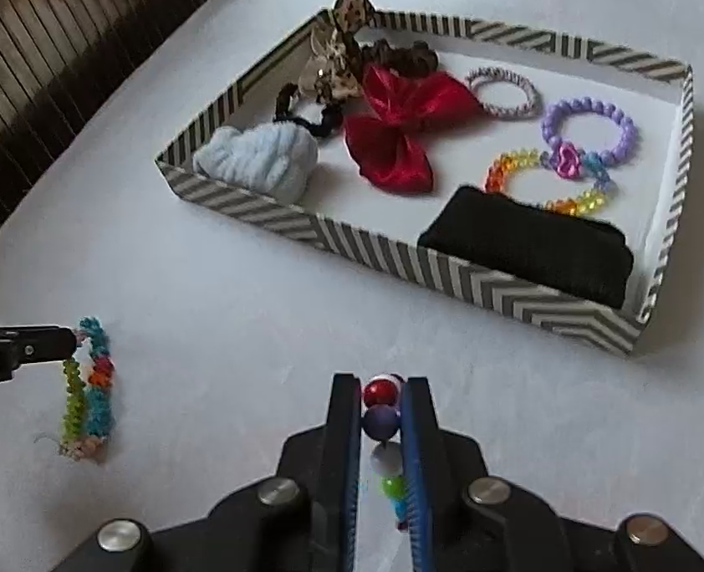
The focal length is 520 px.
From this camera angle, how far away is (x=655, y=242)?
248 mm

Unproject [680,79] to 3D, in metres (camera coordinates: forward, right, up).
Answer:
(0.294, 0.238, 0.148)

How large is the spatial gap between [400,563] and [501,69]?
0.343m

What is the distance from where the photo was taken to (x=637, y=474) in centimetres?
19.4

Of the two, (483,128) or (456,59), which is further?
(456,59)

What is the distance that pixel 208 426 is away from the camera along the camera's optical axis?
258 millimetres

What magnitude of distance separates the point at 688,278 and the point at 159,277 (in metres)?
0.327

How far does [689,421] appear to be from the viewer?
19.9 centimetres

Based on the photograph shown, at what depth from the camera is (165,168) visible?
0.343 meters

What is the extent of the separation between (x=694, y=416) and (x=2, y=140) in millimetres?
686

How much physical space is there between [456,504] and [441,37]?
0.402 m

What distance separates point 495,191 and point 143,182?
0.914 ft

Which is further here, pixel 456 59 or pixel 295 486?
pixel 456 59

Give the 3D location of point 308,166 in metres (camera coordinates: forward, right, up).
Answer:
(0.327, -0.028, 0.077)

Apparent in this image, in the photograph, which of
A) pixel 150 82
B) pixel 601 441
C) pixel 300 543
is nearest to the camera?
pixel 300 543

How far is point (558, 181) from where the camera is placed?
29.5 centimetres

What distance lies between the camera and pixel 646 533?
0.064 meters

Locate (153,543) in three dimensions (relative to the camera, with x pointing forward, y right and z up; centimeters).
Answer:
(7.0, -3.2, -4.2)

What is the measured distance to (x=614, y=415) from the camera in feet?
0.696

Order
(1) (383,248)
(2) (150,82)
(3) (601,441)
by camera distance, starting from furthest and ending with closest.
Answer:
1. (2) (150,82)
2. (1) (383,248)
3. (3) (601,441)

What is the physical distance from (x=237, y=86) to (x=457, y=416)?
30.4 centimetres

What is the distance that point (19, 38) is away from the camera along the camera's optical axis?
45.8 centimetres
